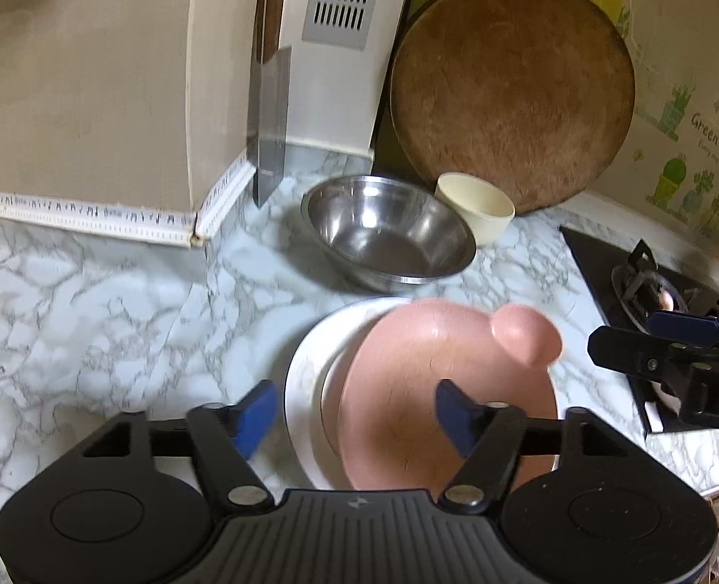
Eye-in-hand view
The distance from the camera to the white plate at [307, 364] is 27.3 cm.
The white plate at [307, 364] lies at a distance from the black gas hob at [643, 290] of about 53.5 cm.
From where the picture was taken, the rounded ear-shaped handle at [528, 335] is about 31.9 cm away.
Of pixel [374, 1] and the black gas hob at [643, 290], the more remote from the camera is the black gas hob at [643, 290].
